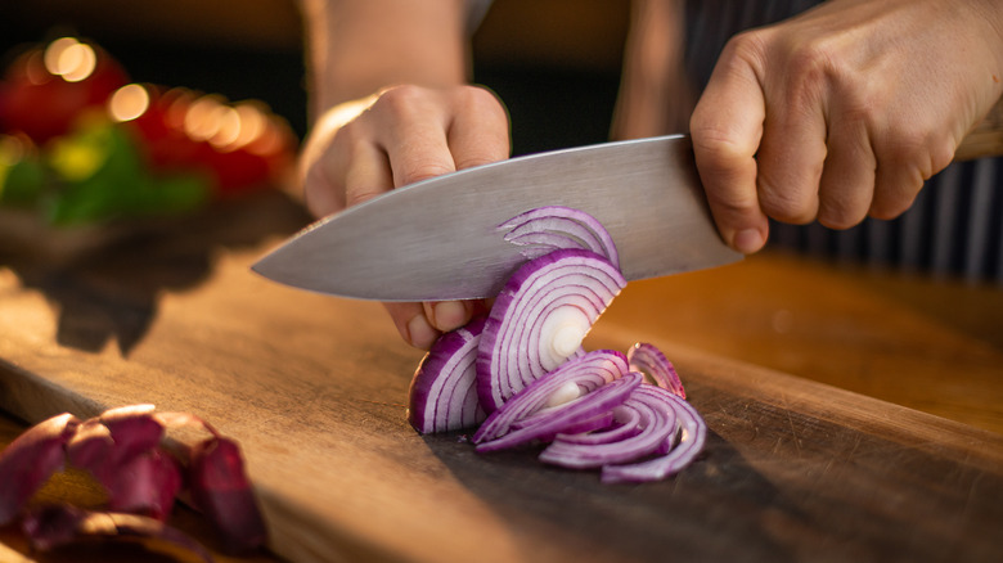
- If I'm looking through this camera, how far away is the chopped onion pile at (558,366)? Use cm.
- 48.6 centimeters.
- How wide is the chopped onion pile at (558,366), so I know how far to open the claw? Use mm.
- 87 millimeters.
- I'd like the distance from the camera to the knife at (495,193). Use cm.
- 49.3 centimeters.
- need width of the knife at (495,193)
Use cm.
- 5.2 centimeters.
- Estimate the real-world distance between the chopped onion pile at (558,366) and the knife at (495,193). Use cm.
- 7.5 centimeters.
